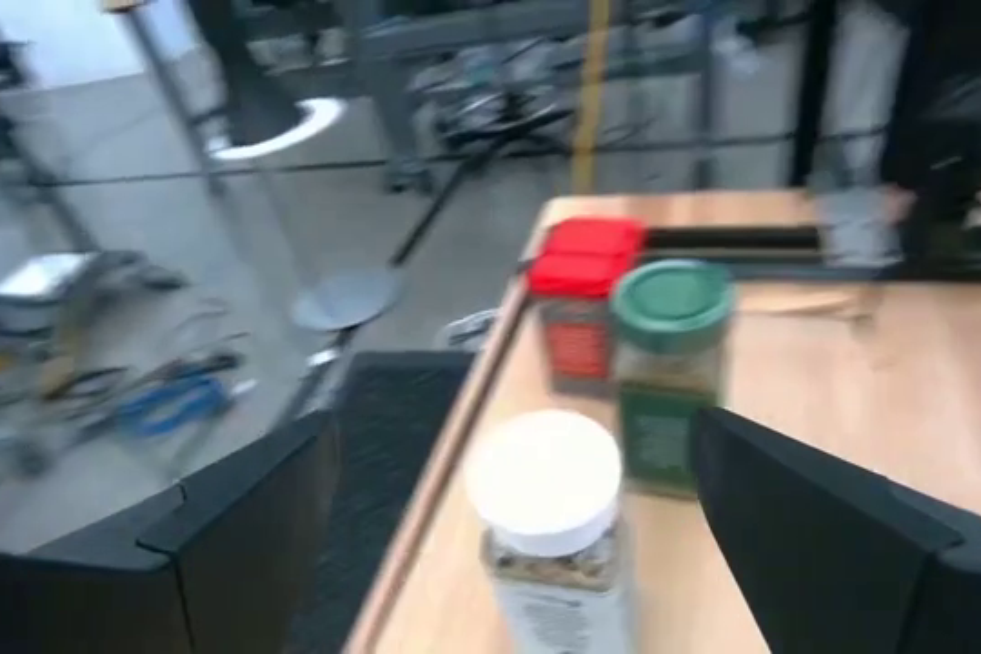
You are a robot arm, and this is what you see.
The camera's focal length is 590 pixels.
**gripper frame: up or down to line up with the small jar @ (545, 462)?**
down

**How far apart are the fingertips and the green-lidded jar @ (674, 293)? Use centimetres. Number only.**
14.0

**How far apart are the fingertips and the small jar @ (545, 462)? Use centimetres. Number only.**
7.2

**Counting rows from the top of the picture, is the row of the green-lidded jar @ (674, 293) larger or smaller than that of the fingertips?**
smaller

